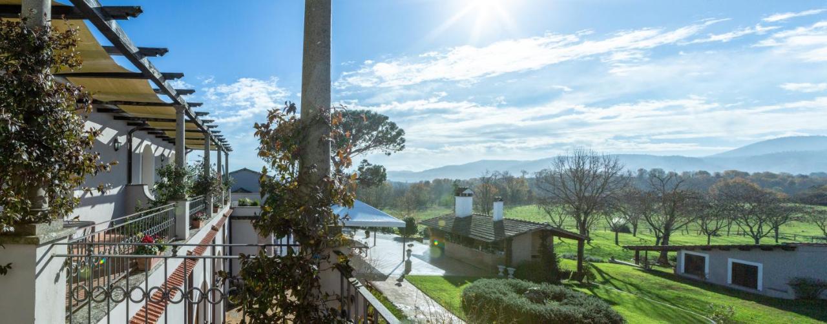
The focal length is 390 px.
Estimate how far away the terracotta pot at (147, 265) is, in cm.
531.2
